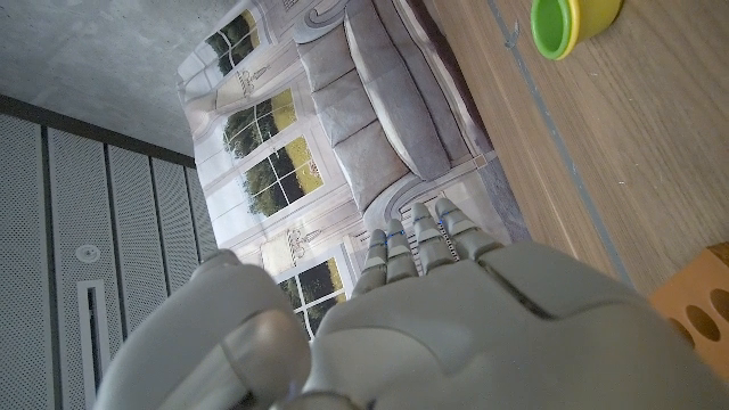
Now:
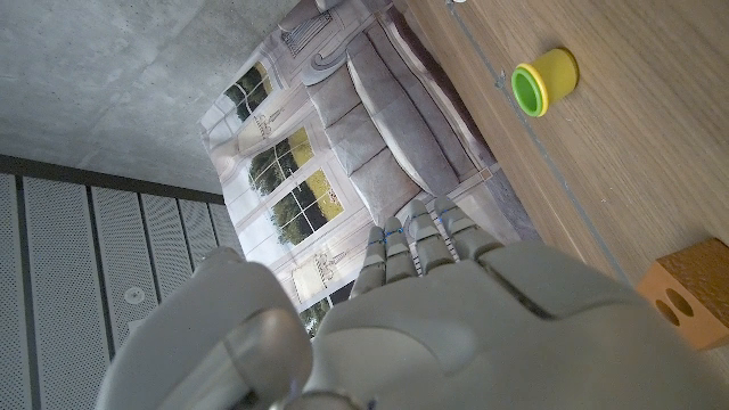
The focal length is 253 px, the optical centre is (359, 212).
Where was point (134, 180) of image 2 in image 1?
[101, 129]
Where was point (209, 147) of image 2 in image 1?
[183, 99]
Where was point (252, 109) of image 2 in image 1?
[235, 63]
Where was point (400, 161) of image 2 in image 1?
[390, 137]
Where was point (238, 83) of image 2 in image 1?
[223, 32]
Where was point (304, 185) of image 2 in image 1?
[283, 151]
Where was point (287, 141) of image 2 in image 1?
[270, 102]
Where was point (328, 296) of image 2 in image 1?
[297, 275]
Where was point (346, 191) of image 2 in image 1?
[328, 164]
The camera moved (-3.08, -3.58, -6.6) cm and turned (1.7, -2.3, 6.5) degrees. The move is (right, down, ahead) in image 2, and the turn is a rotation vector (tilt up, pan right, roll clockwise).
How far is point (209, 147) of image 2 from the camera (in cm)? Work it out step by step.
In image 1: (183, 99)
Lens distortion: small, but non-square pixels can throw off triangulation
Depth by eye ≈ 105.4 cm
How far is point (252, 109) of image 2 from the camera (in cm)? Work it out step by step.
In image 1: (235, 63)
Lens distortion: small, but non-square pixels can throw off triangulation
Depth by eye ≈ 99.0 cm
